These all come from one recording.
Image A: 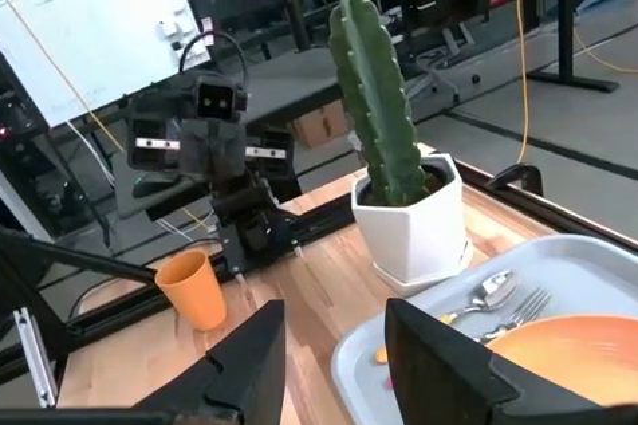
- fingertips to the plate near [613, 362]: Right: 278 mm; down: 186 mm; forward: 235 mm.
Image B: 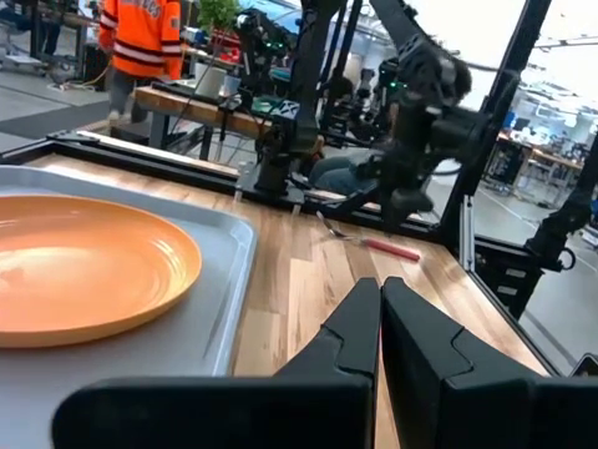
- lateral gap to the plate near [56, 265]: Left: 303 mm.
